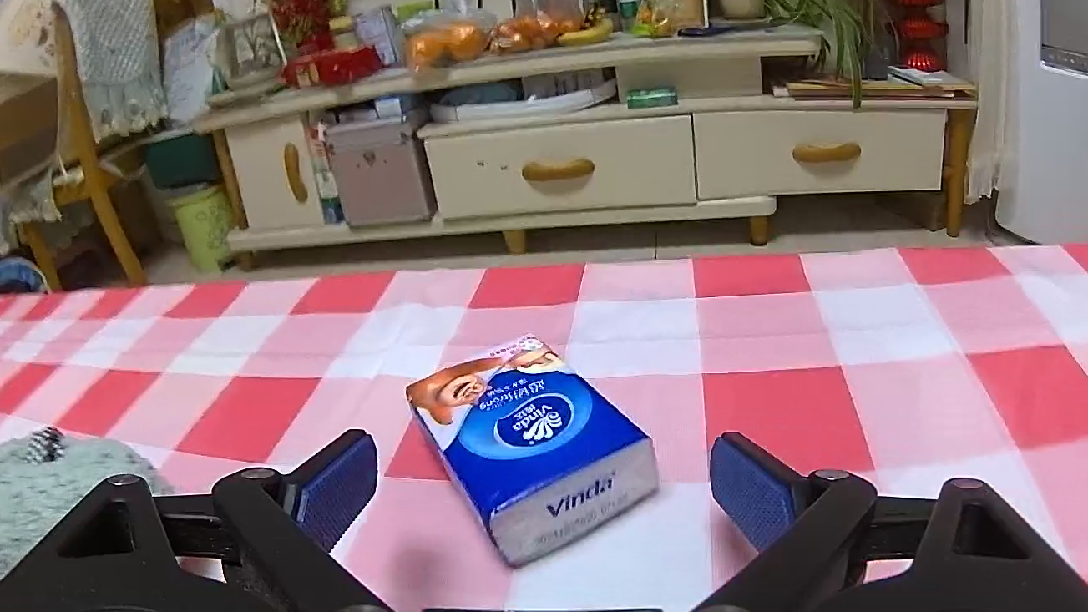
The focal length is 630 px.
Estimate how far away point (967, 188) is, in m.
1.03
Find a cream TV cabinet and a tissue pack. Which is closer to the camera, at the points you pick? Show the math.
Cream TV cabinet: pixel (581, 163), depth ≈ 116.1 cm
Tissue pack: pixel (535, 446), depth ≈ 16.6 cm
Compare the depths: 16.6 < 116.1
Closer to the camera: tissue pack
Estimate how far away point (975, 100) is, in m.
0.95
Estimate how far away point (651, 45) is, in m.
1.06
